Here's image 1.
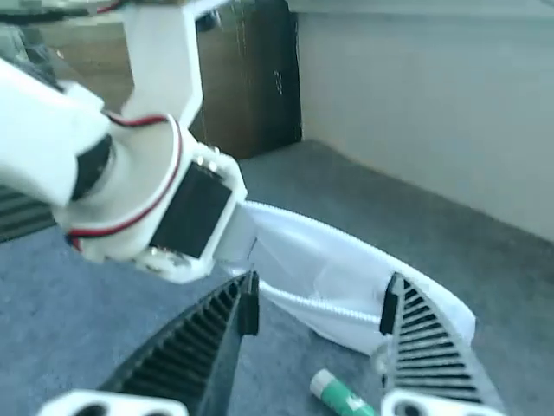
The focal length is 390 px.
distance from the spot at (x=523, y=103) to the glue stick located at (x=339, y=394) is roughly 35.7 centimetres
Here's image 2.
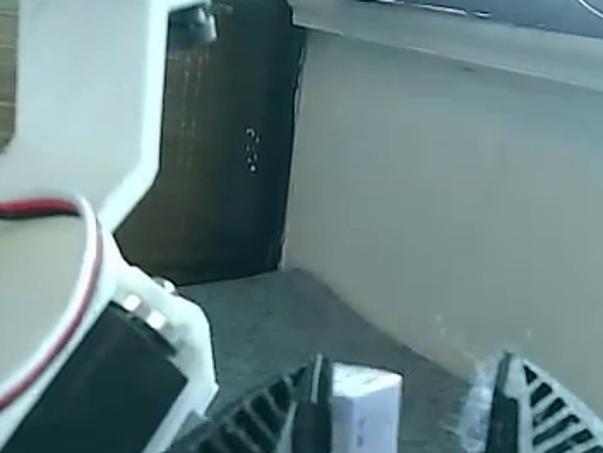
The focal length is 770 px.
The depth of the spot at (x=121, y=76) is 13.7 centimetres.
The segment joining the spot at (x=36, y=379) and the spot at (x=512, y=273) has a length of 49.2 centimetres.
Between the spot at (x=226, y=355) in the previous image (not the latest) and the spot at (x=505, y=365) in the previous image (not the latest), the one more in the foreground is the spot at (x=226, y=355) in the previous image (not the latest).
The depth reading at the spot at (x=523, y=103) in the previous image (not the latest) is 42.2 centimetres.
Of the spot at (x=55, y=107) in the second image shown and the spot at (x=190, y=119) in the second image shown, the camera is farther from the spot at (x=190, y=119) in the second image shown.
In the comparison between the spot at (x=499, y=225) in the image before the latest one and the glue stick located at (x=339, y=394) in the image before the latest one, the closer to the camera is the glue stick located at (x=339, y=394) in the image before the latest one.
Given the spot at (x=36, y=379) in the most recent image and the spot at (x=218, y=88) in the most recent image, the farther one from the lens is the spot at (x=218, y=88) in the most recent image.
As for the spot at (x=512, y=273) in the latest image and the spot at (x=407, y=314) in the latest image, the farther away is the spot at (x=407, y=314) in the latest image.
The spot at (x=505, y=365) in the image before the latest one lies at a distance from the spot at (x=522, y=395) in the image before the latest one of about 2.7 centimetres.
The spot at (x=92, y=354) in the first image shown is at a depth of 35.2 centimetres.
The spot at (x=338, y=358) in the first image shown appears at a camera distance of 32.8 centimetres.
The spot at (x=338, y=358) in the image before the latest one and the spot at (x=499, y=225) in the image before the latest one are 27.4 centimetres apart.
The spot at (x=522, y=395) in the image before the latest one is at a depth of 28.8 centimetres.
